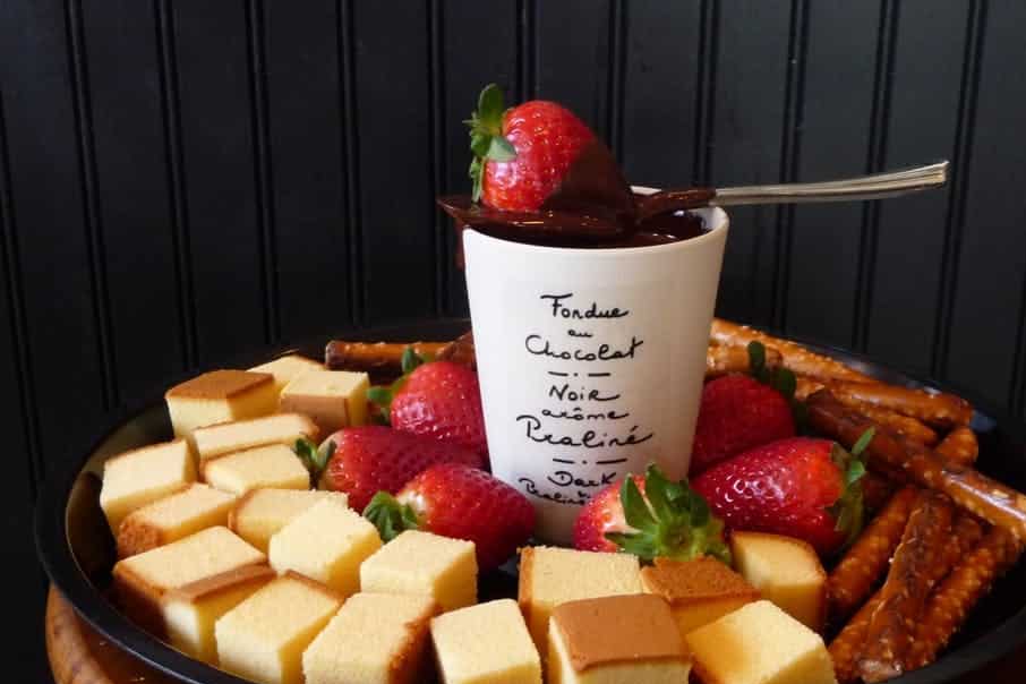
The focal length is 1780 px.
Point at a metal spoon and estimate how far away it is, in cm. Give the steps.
Pixel: (798, 190)
Edges: (638, 204), (946, 177)
Apparent span = √((946 - 638)² + (204 - 177)²) = 309 px
Physical span ≈ 10.7 cm
Distance from the camera = focal length × physical span / apparent span = 1780 × 10.7 / 309 = 61.6 cm
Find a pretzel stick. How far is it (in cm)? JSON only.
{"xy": [940, 475], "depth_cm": 63.1}
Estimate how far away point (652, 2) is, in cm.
81.5
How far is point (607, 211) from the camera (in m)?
0.589
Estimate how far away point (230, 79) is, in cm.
82.4
